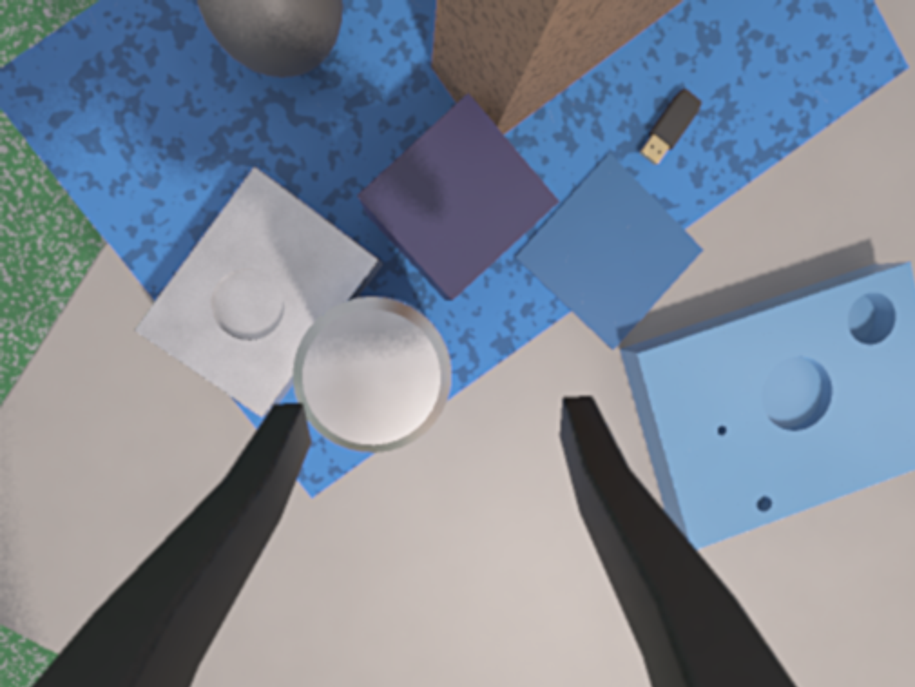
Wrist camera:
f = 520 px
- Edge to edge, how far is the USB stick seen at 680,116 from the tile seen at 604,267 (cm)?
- 1.2 cm
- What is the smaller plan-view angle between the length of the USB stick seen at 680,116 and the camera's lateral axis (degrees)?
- 55 deg
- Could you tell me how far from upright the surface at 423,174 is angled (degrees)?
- 90 deg
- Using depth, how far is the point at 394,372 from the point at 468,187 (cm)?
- 11.1 cm
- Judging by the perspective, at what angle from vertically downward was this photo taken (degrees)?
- 7 deg
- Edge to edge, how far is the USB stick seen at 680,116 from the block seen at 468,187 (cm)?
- 7.5 cm
